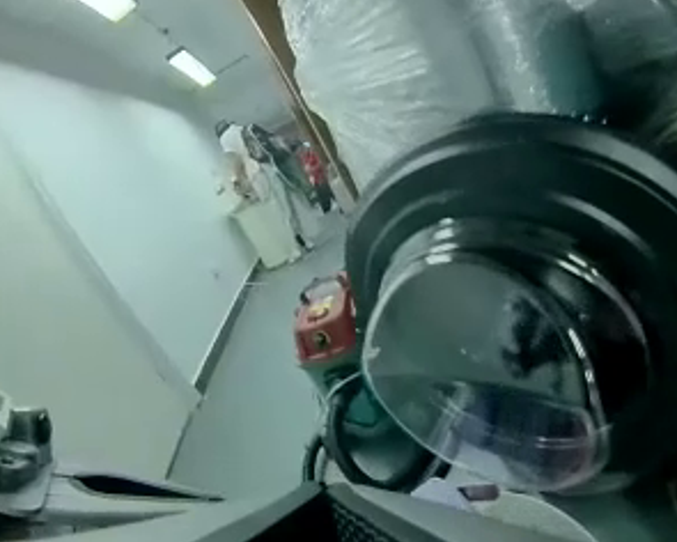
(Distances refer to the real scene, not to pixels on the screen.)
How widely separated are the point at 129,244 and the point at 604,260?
205.4 centimetres

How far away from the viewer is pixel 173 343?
5.641 feet

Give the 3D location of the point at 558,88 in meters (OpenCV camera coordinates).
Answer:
(0.225, -0.194, 0.310)

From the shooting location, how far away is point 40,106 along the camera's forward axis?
1436 millimetres

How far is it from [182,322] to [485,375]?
192.7 cm

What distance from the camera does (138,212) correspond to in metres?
1.998

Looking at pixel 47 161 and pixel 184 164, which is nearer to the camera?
pixel 47 161

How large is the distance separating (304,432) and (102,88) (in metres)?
2.720

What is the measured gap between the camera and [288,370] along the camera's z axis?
161.6cm

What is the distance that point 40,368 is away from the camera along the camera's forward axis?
907 mm

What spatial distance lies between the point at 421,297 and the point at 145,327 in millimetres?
1626

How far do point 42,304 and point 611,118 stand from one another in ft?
5.157

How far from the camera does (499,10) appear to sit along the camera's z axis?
0.301 meters

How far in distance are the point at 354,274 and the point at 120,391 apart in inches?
49.81

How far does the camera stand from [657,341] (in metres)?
0.218

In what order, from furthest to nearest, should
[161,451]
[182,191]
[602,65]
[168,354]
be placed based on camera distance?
1. [182,191]
2. [168,354]
3. [161,451]
4. [602,65]

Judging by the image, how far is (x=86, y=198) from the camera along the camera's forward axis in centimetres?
155.4

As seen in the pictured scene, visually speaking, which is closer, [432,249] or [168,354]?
[432,249]

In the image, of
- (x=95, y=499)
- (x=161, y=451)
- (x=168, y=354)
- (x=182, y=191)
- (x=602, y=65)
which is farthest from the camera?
(x=182, y=191)

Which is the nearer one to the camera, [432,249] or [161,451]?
[432,249]

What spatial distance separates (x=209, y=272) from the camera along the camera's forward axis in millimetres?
2569

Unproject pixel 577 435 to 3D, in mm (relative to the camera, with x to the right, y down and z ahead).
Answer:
(209, 137, 244)

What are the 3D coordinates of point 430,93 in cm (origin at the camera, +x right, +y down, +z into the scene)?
(10.5, -20.8, 38.1)
